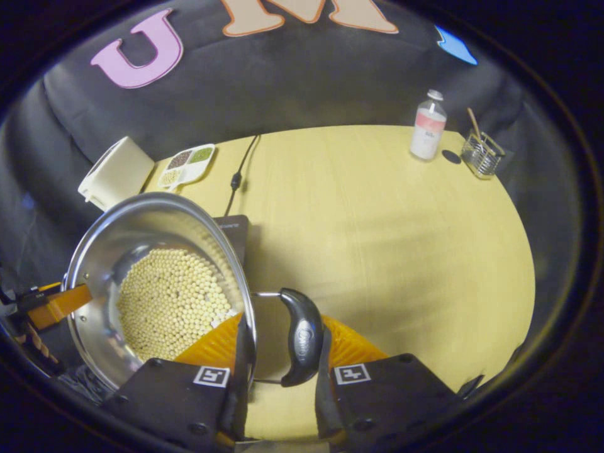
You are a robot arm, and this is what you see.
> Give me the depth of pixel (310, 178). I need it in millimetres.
383
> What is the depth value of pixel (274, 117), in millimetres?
441
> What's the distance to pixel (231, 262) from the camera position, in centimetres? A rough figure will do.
13
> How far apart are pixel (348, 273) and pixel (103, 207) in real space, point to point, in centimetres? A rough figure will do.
57
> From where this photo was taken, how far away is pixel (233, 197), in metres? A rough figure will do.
0.38
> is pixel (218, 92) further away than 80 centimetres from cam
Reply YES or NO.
NO
